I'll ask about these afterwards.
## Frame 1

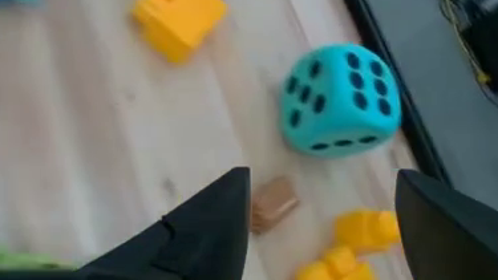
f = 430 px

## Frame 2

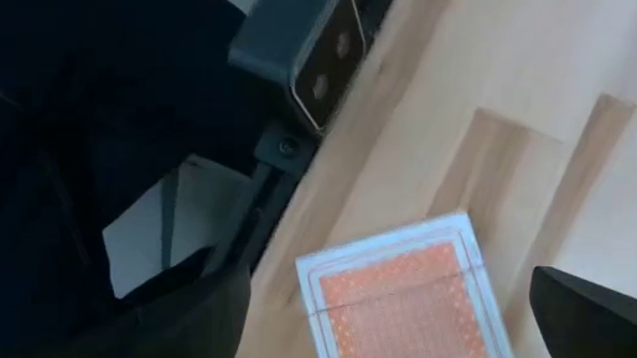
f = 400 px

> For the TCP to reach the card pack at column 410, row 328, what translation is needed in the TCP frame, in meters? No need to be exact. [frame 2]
Estimate: 0.01 meters to the right, 0.03 meters down and 0.03 meters forward.
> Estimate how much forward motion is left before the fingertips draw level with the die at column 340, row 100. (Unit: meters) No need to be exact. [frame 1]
Approx. 0.23 meters.
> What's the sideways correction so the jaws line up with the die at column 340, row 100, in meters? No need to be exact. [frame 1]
Around 0.03 meters to the right.
